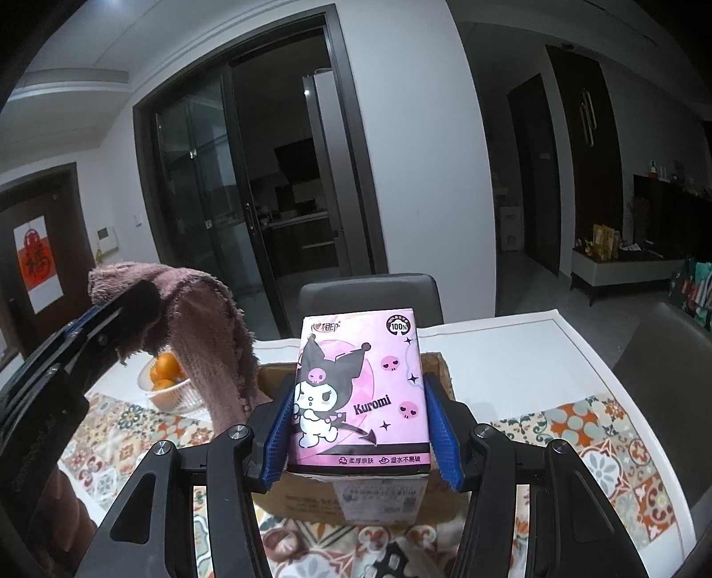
From where this photo was taken, how far away is the point at (265, 139)? Use a full sentence.
From the viewpoint of this photo, the point at (265, 139) is 9.7 ft away.

Find the real distance, not the image one, between the point at (236, 392) and the point at (265, 139). Use a full sentence.
From the point at (236, 392) to the point at (265, 139) it is 12.3 ft.

Let me know the depth of the point at (437, 292). Use a full sentence.
The point at (437, 292) appears at a camera distance of 2.1 ft.

What's the additional depth of the point at (221, 227) compared with the point at (236, 392)? Use a full sentence.
Seen from the camera, the point at (221, 227) lies further off than the point at (236, 392) by about 4.5 ft.

Let me know the depth of the point at (489, 188). Use a full sentence.
The estimated depth of the point at (489, 188) from the camera is 3.8 ft.

Please report the distance between the lens and the point at (261, 176). Use a full sentence.
The image puts the point at (261, 176) at a depth of 10.5 ft.

Estimate depth: the point at (327, 269). Tell me briefly.
The point at (327, 269) sits 11.1 ft from the camera.

